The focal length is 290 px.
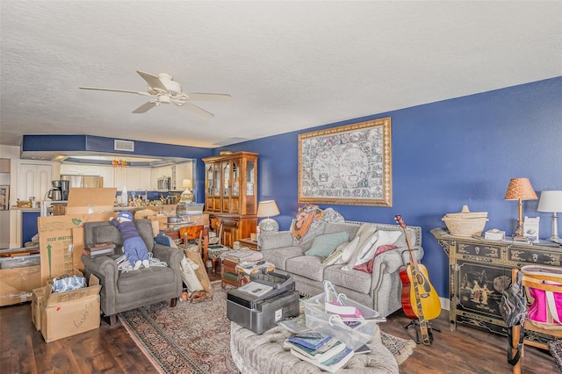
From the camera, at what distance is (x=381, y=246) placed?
309cm

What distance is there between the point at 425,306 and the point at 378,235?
81 centimetres

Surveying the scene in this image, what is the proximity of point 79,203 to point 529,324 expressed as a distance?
484 centimetres

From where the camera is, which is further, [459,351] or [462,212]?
[462,212]

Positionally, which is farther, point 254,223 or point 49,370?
point 254,223

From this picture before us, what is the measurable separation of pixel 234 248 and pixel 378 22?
4.25 meters

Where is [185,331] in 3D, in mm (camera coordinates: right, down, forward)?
(-895, 1357, 2715)

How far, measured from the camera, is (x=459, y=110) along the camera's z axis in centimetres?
320

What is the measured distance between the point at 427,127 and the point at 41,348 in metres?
4.41

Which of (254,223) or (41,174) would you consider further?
(41,174)

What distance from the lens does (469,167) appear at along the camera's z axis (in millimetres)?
3141

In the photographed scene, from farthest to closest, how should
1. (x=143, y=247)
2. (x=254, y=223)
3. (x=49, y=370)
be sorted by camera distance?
1. (x=254, y=223)
2. (x=143, y=247)
3. (x=49, y=370)

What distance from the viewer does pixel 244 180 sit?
18.6 ft

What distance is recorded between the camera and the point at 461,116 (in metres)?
3.19

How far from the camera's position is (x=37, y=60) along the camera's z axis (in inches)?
89.6

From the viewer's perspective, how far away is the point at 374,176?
12.8ft

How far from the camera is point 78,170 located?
8.03 metres

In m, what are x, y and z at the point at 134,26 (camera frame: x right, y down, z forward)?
(-0.91, -1.00, 1.80)

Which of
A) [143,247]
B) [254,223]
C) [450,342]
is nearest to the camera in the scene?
[450,342]

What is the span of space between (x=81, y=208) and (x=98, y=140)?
2.19m

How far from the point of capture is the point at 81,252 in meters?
3.38

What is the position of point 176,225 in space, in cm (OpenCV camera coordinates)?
(-167, 61, 459)

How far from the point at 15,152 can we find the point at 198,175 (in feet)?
13.5
